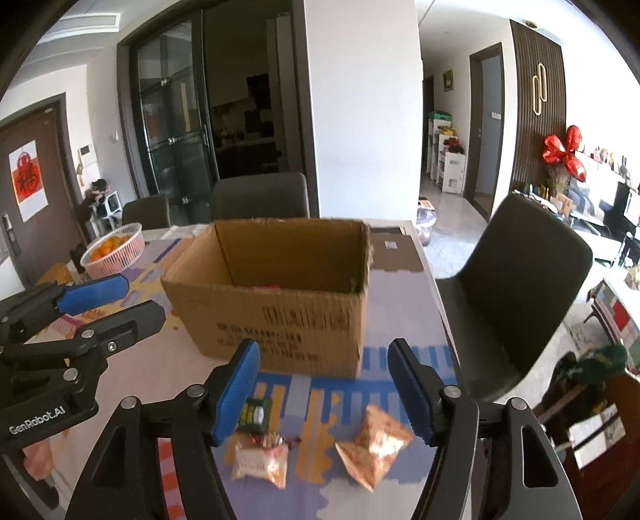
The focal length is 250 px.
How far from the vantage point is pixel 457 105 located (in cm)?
258.6

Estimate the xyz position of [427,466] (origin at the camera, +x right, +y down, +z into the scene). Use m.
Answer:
(0.113, 0.207, 0.190)

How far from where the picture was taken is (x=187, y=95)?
1.169m

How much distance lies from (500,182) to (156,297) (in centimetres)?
277.0

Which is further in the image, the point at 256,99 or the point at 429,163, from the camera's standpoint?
the point at 429,163

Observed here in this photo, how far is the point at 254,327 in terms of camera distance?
25.0 centimetres

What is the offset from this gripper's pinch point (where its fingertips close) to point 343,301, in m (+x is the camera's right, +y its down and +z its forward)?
(0.016, -0.015, 0.074)

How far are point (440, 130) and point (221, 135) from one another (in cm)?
339.1

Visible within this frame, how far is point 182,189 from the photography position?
1.655 m

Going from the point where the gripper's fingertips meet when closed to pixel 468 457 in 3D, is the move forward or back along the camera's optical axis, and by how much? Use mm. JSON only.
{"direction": "back", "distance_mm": 86}

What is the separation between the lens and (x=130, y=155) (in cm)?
135.3

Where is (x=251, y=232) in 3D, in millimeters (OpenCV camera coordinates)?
(-107, -63, 348)

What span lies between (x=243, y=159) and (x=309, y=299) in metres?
3.634

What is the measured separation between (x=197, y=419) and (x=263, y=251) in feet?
1.049

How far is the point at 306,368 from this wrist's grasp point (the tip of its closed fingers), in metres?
0.179

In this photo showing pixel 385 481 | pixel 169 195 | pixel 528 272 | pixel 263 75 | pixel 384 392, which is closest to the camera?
pixel 385 481

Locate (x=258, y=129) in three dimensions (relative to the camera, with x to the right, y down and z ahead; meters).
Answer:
(-0.965, -2.163, 3.087)

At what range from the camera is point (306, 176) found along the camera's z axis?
135.1 cm

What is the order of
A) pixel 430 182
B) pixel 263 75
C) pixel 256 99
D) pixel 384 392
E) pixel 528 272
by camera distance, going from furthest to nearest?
pixel 430 182 → pixel 256 99 → pixel 263 75 → pixel 528 272 → pixel 384 392

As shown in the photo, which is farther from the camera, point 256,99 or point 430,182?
point 430,182

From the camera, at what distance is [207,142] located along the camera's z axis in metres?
1.364

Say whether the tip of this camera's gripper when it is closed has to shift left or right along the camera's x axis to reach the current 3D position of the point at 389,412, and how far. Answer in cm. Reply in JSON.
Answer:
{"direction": "right", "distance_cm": 7.7}

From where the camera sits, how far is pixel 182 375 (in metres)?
0.302

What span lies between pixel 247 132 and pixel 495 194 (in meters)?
3.396

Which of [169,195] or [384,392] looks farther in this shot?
[169,195]

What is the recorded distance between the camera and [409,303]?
0.399m

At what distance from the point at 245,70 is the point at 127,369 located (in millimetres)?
3846
